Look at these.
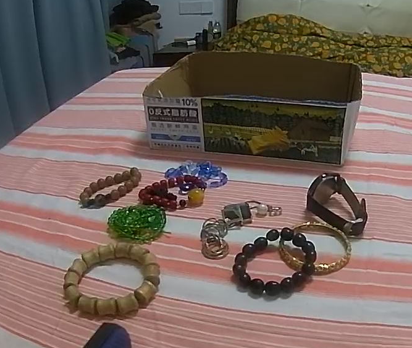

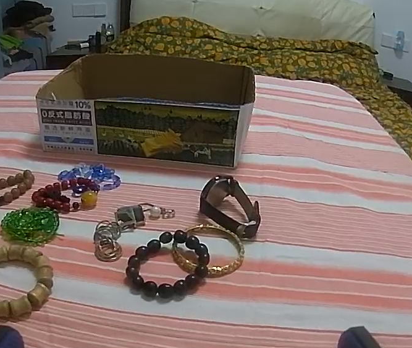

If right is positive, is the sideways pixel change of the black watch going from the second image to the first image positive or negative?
Positive.

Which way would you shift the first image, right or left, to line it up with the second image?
Left.

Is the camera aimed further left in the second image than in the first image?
No.

